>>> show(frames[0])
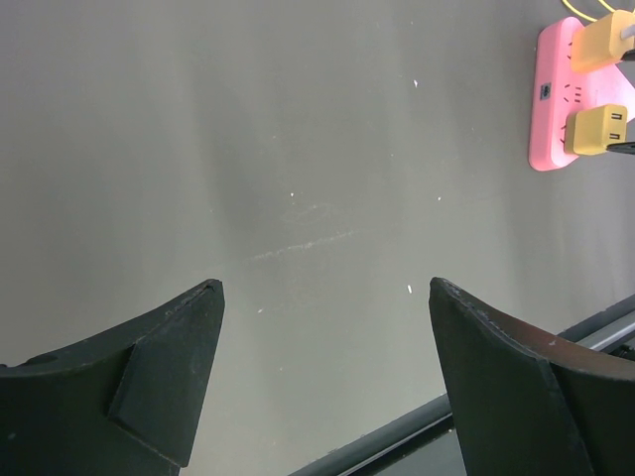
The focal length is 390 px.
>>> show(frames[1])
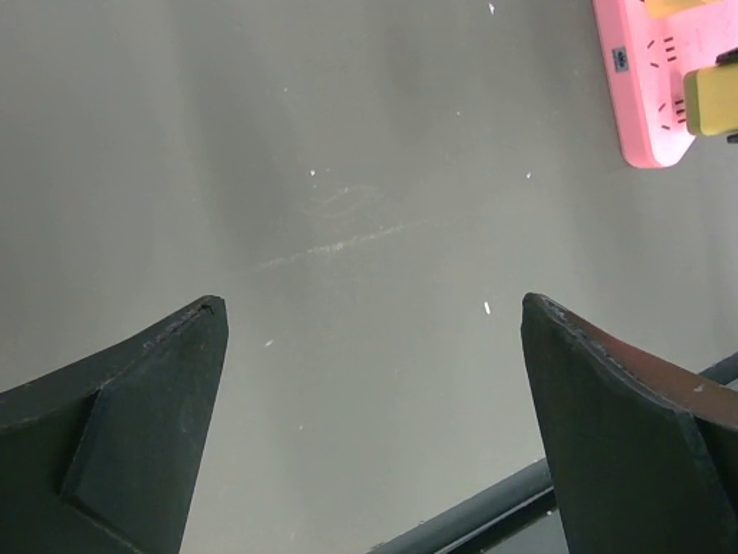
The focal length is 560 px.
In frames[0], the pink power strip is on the right.
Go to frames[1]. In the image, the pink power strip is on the right.
